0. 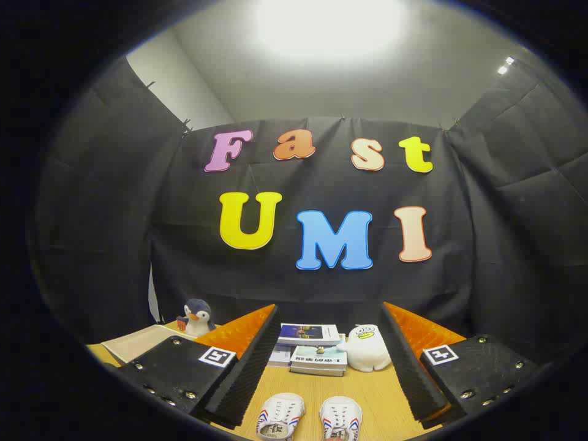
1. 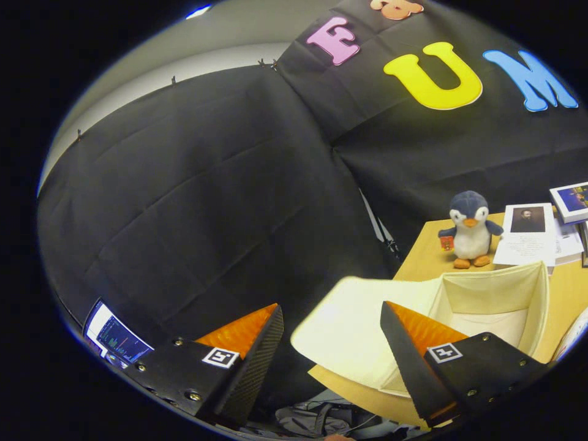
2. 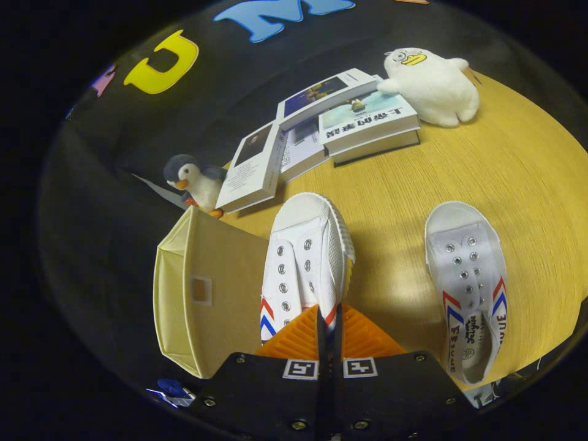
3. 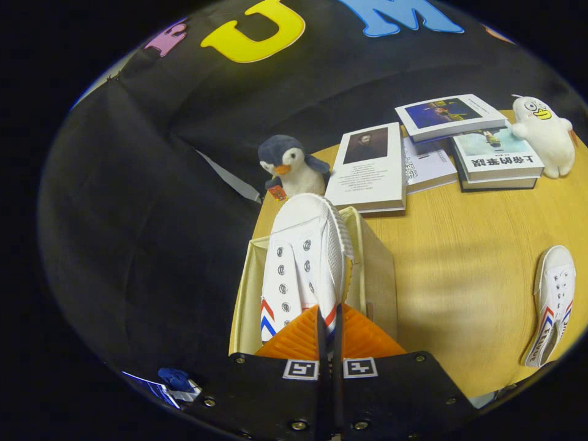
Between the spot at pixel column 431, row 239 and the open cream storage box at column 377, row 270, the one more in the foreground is the open cream storage box at column 377, row 270.
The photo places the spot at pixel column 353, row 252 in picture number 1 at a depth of 36.7 inches.
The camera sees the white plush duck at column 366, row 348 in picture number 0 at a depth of 17.3 inches.
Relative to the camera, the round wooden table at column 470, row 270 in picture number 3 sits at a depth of 8.7 inches.
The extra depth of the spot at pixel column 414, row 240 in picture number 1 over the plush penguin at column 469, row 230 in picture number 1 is 23.2 inches.
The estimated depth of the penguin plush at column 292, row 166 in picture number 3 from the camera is 16.9 inches.
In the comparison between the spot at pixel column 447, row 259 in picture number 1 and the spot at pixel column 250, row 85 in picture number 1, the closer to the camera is the spot at pixel column 447, row 259 in picture number 1.
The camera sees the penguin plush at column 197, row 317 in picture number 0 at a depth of 22.7 inches.
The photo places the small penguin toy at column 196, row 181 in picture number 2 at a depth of 19.3 inches.
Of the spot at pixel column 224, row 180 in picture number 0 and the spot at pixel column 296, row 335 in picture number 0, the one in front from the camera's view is the spot at pixel column 296, row 335 in picture number 0.
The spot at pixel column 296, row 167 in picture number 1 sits 33.9 inches from the camera.
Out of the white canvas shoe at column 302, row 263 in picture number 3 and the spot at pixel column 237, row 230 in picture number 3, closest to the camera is the white canvas shoe at column 302, row 263 in picture number 3.
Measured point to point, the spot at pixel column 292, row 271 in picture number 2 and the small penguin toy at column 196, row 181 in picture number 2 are 18.1 inches apart.
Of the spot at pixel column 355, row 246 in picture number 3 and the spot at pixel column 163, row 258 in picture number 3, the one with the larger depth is the spot at pixel column 163, row 258 in picture number 3.
